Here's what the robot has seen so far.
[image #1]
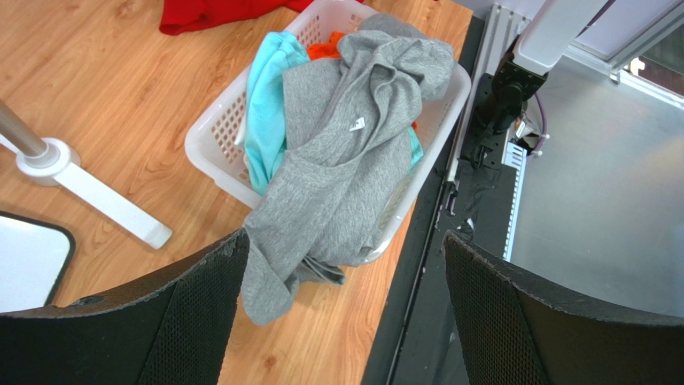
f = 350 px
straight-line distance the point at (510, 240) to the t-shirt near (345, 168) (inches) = 13.3
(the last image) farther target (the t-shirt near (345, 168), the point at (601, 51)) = point at (601, 51)
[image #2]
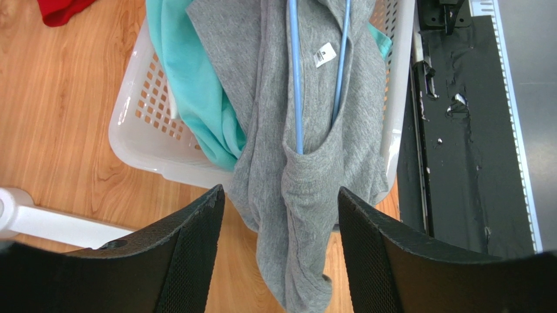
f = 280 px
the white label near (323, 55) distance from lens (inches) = 8.9
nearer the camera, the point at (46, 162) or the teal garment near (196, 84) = teal garment near (196, 84)
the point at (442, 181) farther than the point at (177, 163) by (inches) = 4.0
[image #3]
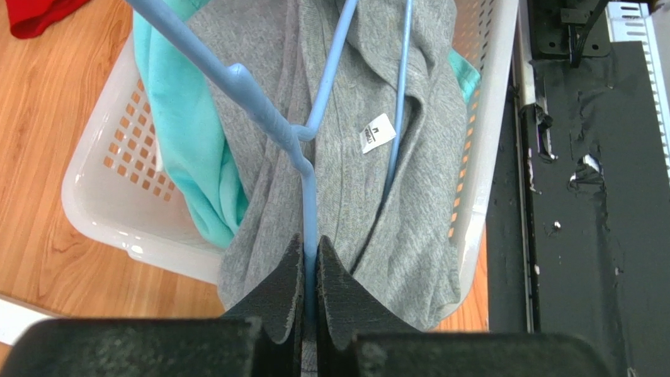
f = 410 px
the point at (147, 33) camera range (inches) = 11.0
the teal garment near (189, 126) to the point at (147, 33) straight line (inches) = 3.0
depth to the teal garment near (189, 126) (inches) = 10.5
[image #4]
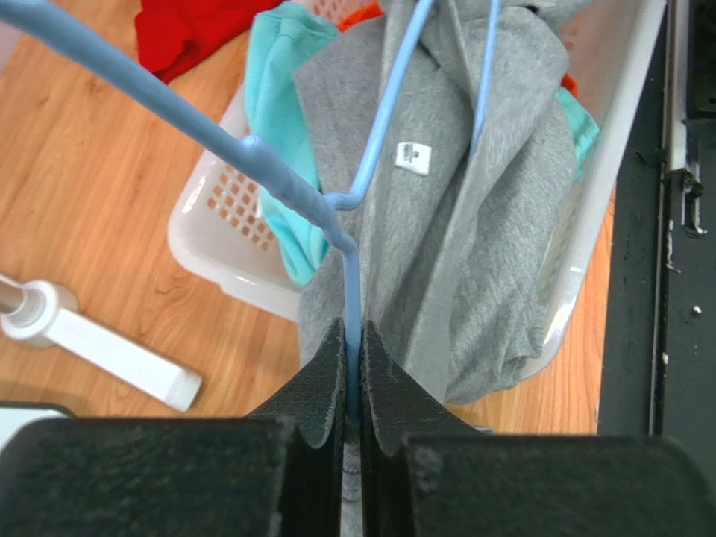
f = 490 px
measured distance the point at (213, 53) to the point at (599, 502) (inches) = 23.3
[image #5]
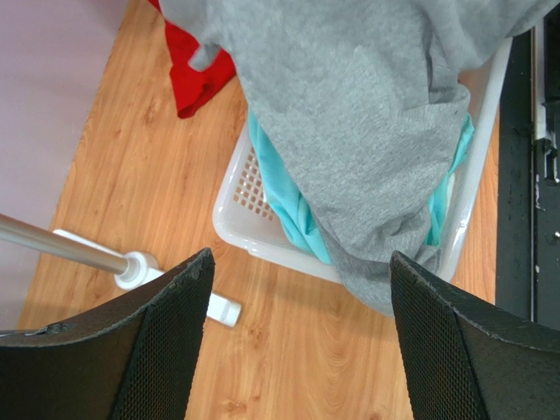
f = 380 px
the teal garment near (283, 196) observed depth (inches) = 15.9
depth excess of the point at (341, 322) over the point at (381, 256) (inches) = 5.1
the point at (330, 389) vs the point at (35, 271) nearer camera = point at (330, 389)
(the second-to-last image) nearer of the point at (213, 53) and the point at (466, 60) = point at (466, 60)
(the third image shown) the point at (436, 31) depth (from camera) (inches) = 10.0
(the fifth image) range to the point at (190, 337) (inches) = 4.8
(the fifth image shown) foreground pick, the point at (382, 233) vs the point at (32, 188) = point at (382, 233)
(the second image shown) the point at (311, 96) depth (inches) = 8.2
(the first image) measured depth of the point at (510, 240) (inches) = 21.5
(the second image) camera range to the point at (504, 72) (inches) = 15.2
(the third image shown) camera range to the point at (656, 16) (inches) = 16.7
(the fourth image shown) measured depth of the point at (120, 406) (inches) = 16.1
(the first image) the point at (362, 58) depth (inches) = 17.0
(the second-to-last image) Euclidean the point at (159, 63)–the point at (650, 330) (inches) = 20.9
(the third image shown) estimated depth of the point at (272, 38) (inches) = 10.8
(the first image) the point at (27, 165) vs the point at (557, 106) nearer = point at (27, 165)
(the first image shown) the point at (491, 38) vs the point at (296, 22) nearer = point at (296, 22)
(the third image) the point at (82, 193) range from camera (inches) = 10.0
